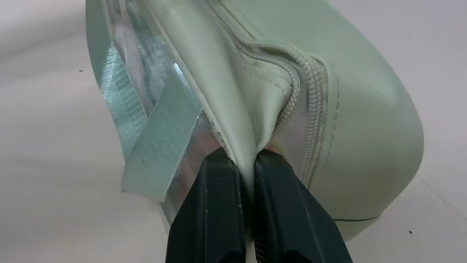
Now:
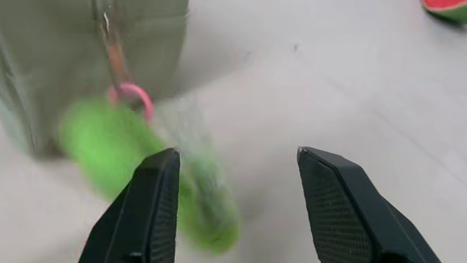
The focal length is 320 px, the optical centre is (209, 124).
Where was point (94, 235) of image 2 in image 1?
on the gripper
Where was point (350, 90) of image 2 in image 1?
out of view
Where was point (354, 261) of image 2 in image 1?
on the gripper
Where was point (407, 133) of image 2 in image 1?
out of view
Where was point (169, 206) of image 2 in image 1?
on the gripper
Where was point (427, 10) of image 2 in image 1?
out of view
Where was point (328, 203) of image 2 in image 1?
on the gripper
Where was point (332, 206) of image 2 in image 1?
on the gripper
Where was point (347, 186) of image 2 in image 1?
on the gripper
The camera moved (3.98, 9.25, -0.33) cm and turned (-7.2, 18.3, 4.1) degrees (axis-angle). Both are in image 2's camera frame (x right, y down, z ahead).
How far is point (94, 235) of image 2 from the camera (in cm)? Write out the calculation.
Match in image 1: it moves with the camera, so can't triangulate
Depth by eye ≈ 6.4 cm
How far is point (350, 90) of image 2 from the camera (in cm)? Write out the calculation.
Match in image 1: out of view, so can't triangulate
Depth by eye ≈ 26.4 cm
